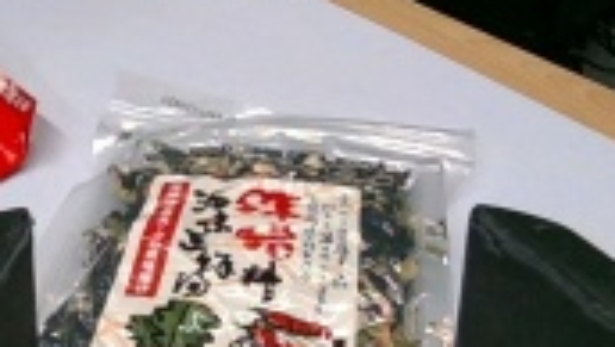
From the camera, how far is point (563, 37)?
Answer:
1770 mm
What depth would a depth sensor at the camera report for point (523, 19)?
Answer:
1709 mm
Less than 900 mm between the lens and point (277, 162)? Return a boolean.
Answer:
True
